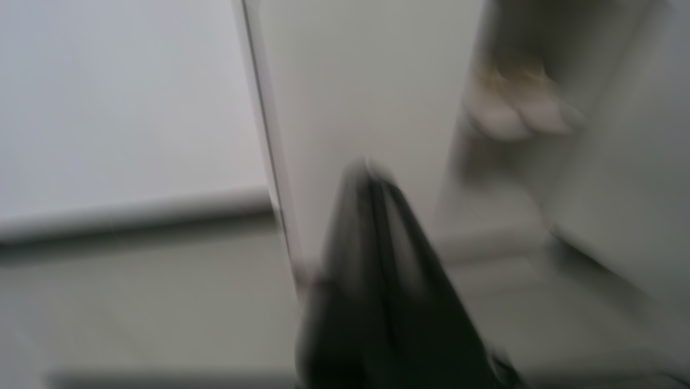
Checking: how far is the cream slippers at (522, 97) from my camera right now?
58.2 centimetres from the camera.
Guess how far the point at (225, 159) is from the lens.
I'd say 75.8 centimetres.
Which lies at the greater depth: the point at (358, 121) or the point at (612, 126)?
The farther one is the point at (612, 126).
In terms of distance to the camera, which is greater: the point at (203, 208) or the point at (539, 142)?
The point at (203, 208).
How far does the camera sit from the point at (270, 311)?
Depth: 71.4 centimetres.
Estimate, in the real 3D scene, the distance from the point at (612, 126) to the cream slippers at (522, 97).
Just about 13.4 centimetres.
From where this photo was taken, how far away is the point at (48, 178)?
Approximately 71.6 centimetres.
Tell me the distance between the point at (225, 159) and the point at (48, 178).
Estimated: 35.2 centimetres.
